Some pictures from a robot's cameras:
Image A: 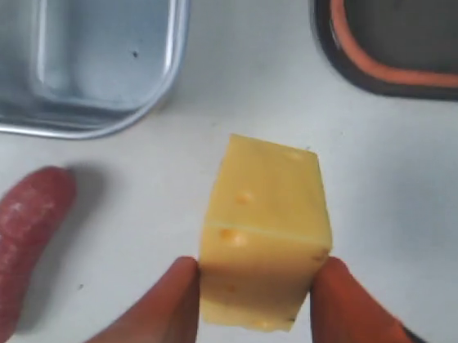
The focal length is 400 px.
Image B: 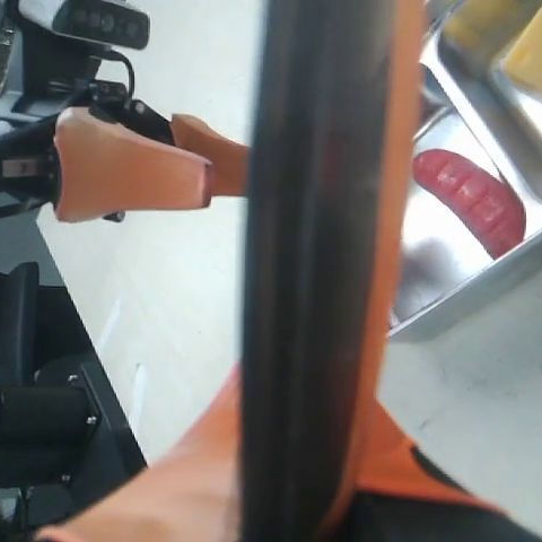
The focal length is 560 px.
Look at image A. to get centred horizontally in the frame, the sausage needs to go right.
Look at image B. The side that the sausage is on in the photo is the right.
